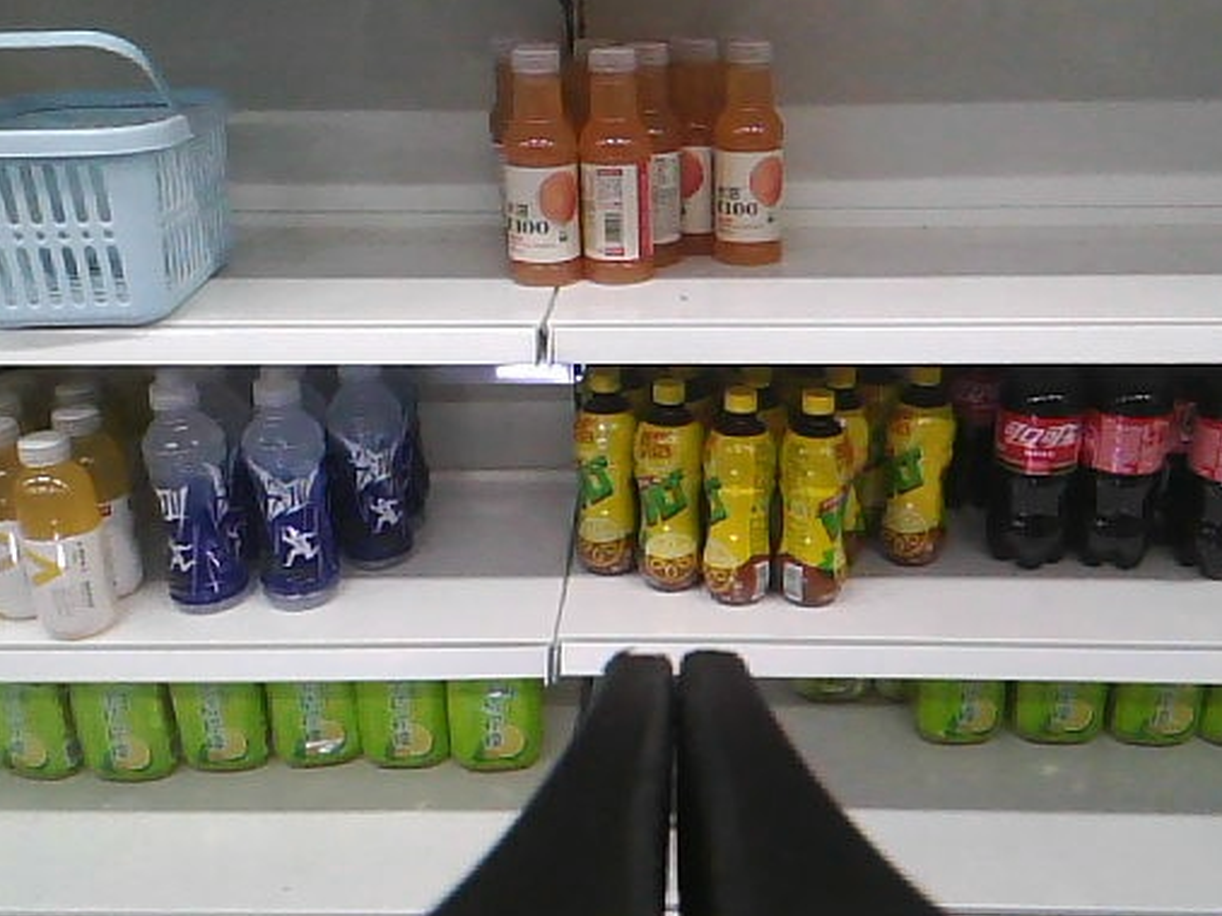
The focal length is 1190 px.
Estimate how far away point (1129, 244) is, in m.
1.15
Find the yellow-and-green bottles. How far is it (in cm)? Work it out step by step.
Pixel: (743, 495)
Endpoints: (736, 604), (742, 387)
Size in pixels = √((742 - 736)² + (604 - 387)²) = 217 px
Physical size ≈ 20.6 cm
Distance from the camera = focal length × physical size / size in pixels = 1190 × 20.6 / 217 = 113.0 cm
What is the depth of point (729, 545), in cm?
108.8
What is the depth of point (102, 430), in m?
1.09
